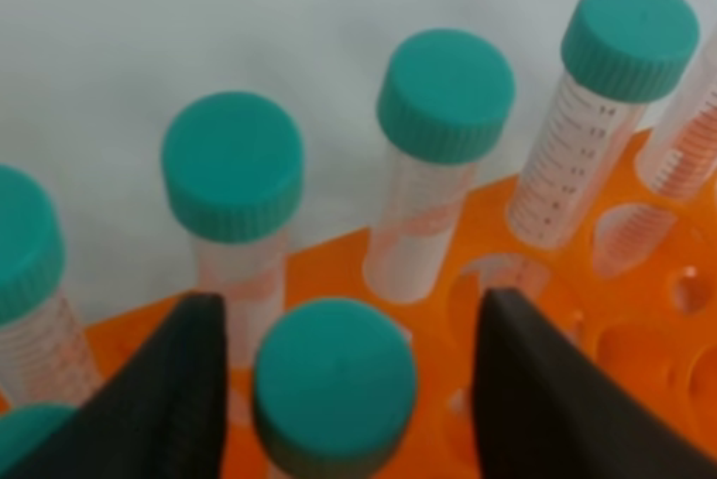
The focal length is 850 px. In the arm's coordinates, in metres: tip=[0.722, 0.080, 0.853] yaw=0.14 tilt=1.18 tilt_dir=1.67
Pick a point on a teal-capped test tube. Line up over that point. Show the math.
Teal-capped test tube: at (335, 379)
Spot straight below the gripper: (353, 354)
Error right in the image ~ -0.005 m
Error up in the image ~ -0.013 m
Image right, in the arm's axes = (cos(yaw), sin(yaw)) = (cos(0.14), sin(0.14)) = (0.990, 0.140)
Image up, in the arm's axes = (-sin(yaw), cos(yaw)) = (-0.140, 0.990)
Move = error right * image right + error up * image up = -0.005 * (0.990, 0.140) + (-0.013) * (-0.140, 0.990) = (-0.003, -0.014) m
Target = tip + move = (0.722, 0.080) + (-0.003, -0.014) = (0.719, 0.066) m
Length of the move = sqrt((-0.003)**2 + (-0.014)**2) = 0.014 m
Lined up before the move (within 0.02 m)? 0.014 < 0.02, so yes
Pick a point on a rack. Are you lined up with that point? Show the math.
Rack: at (662, 338)
Spot straight below the gripper: (353, 354)
Error right in the image ~ 0.079 m
Error up in the image ~ 0.042 m
Image right, in the arm's axes = (cos(yaw), sin(yaw)) = (cos(0.14), sin(0.14)) = (0.990, 0.140)
Image up, in the arm's axes = (-sin(yaw), cos(yaw)) = (-0.140, 0.990)
Move = error right * image right + error up * image up = 0.079 * (0.990, 0.140) + 0.042 * (-0.140, 0.990) = (0.072, 0.053) m
Target = tip + move = (0.722, 0.080) + (0.072, 0.053) = (0.794, 0.133) m
Length of the move = sqrt(0.072**2 + 0.053**2) = 0.089 m
Lined up (within 0.02 m)? 0.089 >= 0.02, so no
